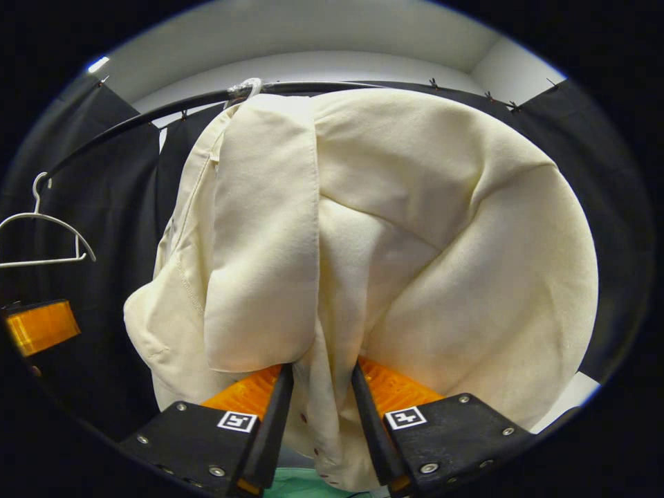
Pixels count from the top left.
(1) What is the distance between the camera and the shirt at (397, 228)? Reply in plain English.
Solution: The distance between the lens and the shirt at (397, 228) is 0.100 m.
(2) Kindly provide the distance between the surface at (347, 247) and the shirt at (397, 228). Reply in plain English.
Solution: The actual distance between the surface at (347, 247) and the shirt at (397, 228) is close to 0.026 m.
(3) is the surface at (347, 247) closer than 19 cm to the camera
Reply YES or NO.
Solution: YES.
